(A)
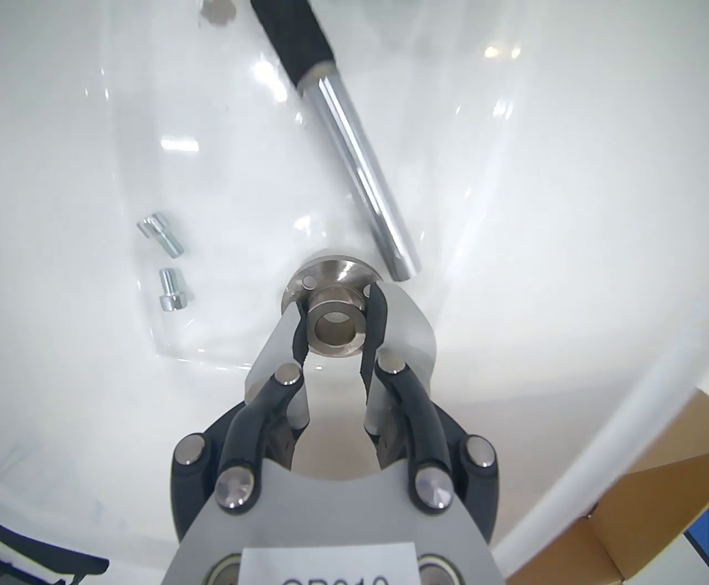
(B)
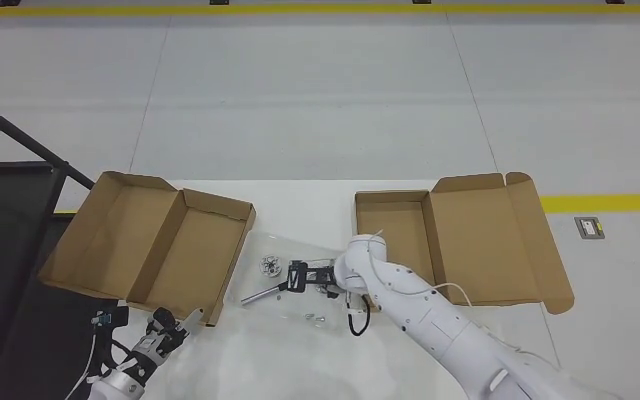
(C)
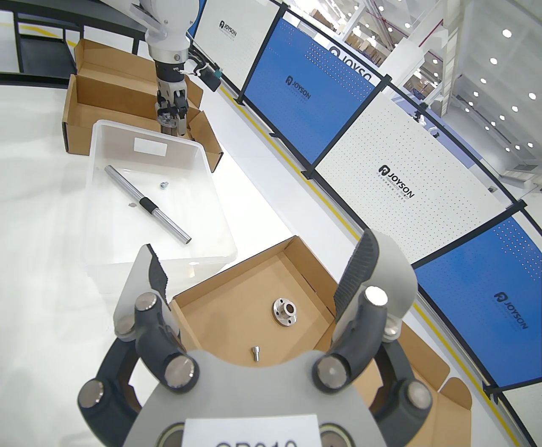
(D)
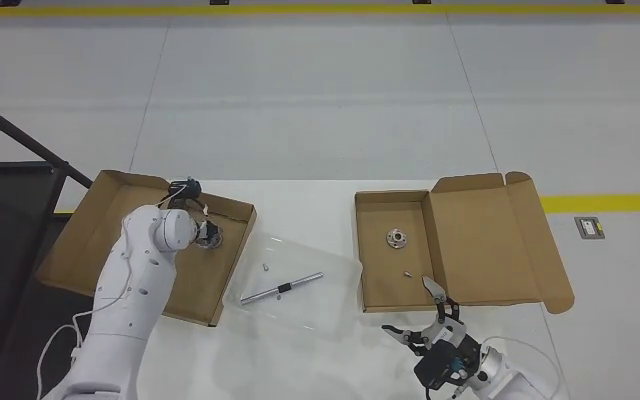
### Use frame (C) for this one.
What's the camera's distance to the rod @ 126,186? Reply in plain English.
Around 373 millimeters.

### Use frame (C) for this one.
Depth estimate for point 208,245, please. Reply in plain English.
385 millimeters, roughly.

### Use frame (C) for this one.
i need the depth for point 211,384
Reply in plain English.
It's 55 millimeters away.

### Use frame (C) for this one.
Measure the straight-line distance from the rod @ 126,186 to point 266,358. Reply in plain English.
Somewhere around 389 millimeters.

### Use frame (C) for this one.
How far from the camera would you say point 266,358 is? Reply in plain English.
I'd estimate 321 millimeters.

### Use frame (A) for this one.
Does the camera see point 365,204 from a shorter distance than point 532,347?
yep

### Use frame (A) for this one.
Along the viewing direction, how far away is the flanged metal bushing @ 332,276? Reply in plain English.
It's 126 millimeters away.

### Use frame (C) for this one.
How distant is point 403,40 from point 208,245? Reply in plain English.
Close to 3926 millimeters.

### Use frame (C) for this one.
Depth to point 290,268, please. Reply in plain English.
Its depth is about 468 millimeters.

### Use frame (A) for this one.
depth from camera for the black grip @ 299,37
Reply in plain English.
Its depth is about 93 millimeters.

